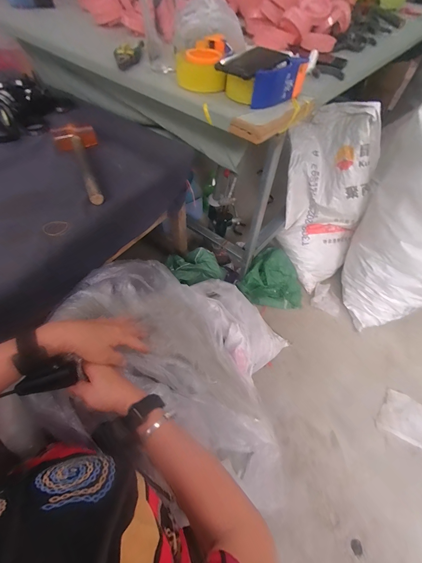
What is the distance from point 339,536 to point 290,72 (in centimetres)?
106.7

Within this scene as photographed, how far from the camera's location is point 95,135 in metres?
0.695

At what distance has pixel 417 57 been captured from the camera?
1.554 m

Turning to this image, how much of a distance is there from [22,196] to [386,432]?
1.167 metres

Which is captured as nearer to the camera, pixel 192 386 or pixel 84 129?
pixel 192 386

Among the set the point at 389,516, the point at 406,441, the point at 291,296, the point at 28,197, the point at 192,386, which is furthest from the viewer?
the point at 291,296

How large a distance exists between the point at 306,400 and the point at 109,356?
27.01 inches

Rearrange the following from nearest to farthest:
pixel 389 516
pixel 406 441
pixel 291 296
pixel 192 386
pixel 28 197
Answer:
pixel 192 386, pixel 28 197, pixel 389 516, pixel 406 441, pixel 291 296

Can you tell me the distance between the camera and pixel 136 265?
583 mm

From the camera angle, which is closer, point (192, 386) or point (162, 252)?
point (192, 386)

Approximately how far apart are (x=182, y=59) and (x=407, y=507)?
47.51 inches

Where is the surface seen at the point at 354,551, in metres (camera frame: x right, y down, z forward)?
(0.356, 0.668, 0.618)

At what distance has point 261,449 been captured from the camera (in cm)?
51.1

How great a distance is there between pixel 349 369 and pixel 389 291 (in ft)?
0.974

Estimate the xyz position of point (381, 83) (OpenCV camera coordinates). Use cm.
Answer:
(120.4, -139.8, 176.9)

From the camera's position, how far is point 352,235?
1000 millimetres

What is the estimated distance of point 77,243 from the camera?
54.9cm

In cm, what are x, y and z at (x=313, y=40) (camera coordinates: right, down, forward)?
(30.1, -70.8, 73.5)

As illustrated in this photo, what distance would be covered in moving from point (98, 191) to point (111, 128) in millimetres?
348

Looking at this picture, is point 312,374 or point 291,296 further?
point 291,296

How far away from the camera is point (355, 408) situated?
79.6cm

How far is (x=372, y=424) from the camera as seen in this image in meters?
0.774

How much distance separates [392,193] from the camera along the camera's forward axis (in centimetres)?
74.0
